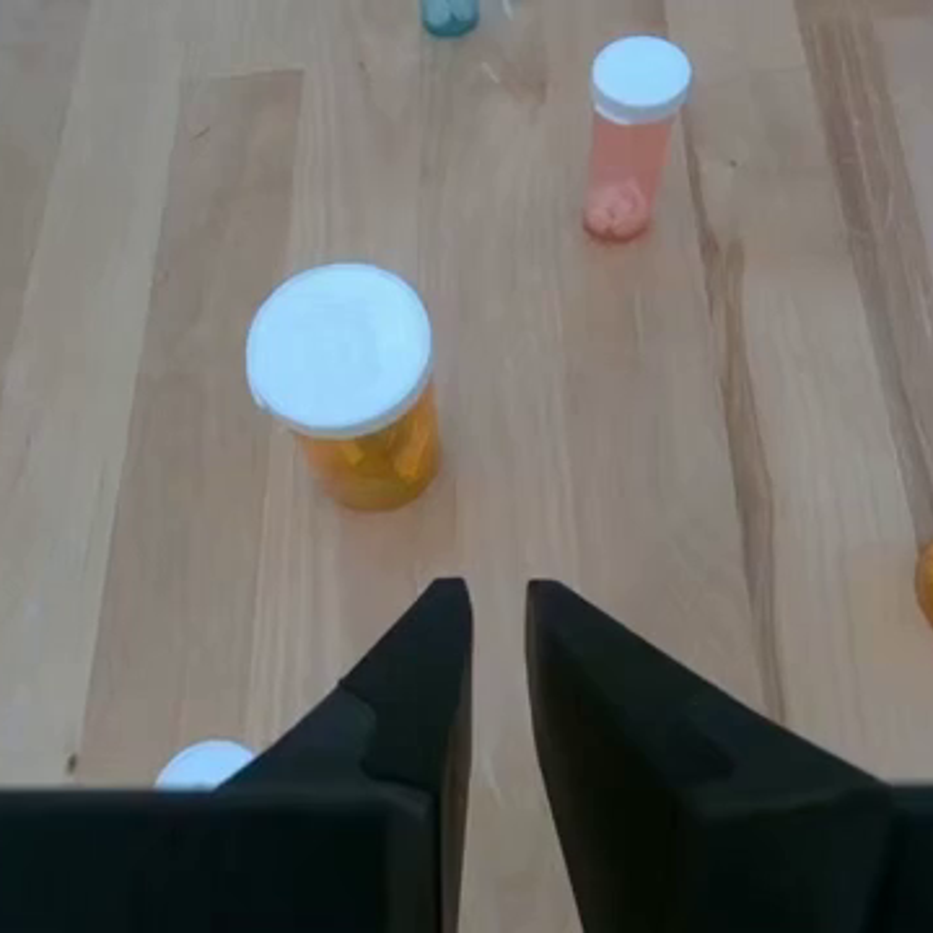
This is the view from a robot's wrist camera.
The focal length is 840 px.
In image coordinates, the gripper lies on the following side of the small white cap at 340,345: right.
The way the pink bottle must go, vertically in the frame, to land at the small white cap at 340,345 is down.
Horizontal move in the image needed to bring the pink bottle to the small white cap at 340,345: left.
